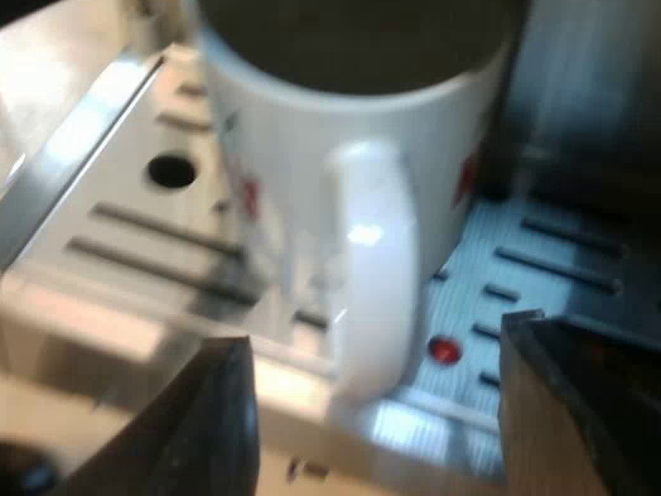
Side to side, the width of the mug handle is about 0.016 metres.
